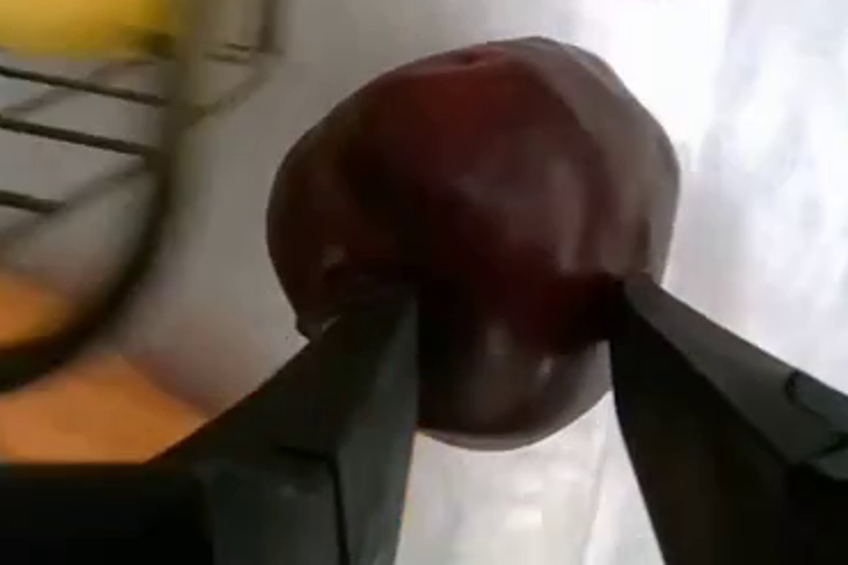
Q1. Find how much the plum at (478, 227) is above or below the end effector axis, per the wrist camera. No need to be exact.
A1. 17 millimetres up

